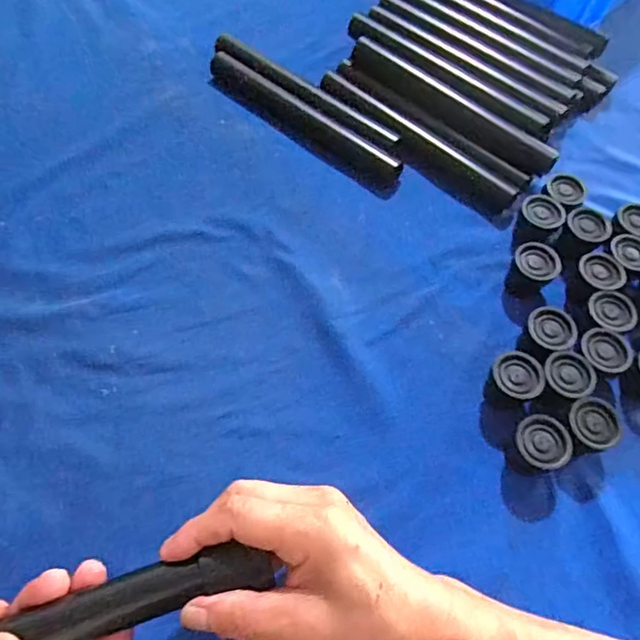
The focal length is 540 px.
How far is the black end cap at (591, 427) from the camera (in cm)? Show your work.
Endpoints: (594, 397), (594, 451)
Real size ≈ 3.7 cm
Apparent size = 451 - 397 = 54 px
Depth = focal length × real size / apparent size = 540 × 3.7 / 54 = 37.0 cm
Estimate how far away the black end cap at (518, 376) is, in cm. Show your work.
Endpoints: (491, 376), (545, 376)
Real size ≈ 3.9 cm
Apparent size = 545 - 491 = 54 px
Depth = focal length × real size / apparent size = 540 × 3.9 / 54 = 39.0 cm
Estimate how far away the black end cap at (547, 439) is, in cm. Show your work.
Endpoints: (514, 442), (573, 442)
Real size ≈ 4.0 cm
Apparent size = 573 - 514 = 59 px
Depth = focal length × real size / apparent size = 540 × 4.0 / 59 = 36.6 cm
